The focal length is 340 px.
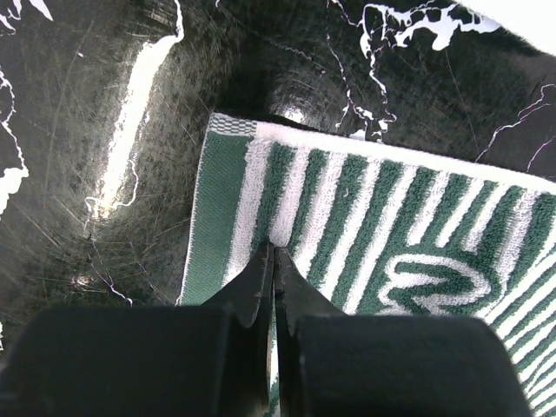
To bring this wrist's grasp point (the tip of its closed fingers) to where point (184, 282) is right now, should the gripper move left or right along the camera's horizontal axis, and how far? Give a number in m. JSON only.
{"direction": "left", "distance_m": 0.041}

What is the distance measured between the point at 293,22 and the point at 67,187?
3.95 inches

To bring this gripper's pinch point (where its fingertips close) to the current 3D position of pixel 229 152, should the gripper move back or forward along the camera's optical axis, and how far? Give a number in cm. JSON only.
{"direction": "back", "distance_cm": 2.2}

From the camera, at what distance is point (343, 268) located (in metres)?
0.159

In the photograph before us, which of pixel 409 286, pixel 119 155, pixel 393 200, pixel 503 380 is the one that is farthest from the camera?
pixel 409 286

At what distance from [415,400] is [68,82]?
0.418 ft

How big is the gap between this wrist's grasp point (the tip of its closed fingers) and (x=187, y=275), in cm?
4.1

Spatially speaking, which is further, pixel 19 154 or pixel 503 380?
pixel 19 154

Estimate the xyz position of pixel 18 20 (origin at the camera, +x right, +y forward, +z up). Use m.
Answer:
(-0.077, 0.100, 0.057)

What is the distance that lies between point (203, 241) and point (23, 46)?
0.292 feet

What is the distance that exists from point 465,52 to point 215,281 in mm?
137

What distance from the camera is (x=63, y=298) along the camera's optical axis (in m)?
0.149

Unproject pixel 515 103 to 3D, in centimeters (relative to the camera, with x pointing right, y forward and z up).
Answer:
(9.6, 13.6, 4.4)

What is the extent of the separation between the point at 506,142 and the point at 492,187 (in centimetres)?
2.0

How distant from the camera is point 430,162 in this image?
14.0 cm

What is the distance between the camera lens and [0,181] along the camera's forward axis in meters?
0.121

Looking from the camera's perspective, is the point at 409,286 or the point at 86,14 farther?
the point at 409,286

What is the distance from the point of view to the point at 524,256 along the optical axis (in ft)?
0.506

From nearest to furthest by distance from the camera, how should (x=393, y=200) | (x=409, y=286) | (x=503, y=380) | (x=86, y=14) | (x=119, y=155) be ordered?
(x=503, y=380)
(x=86, y=14)
(x=119, y=155)
(x=393, y=200)
(x=409, y=286)

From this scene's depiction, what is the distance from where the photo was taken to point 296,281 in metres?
0.103

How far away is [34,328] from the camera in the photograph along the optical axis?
0.107 ft

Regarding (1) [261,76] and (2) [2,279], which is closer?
(1) [261,76]

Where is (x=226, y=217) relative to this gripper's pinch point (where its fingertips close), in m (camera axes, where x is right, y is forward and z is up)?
(-0.020, -0.009, 0.017)

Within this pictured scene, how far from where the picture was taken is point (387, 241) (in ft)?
0.510

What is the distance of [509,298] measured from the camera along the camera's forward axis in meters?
0.187

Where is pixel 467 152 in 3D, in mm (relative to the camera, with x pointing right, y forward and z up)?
(80, 143, 25)
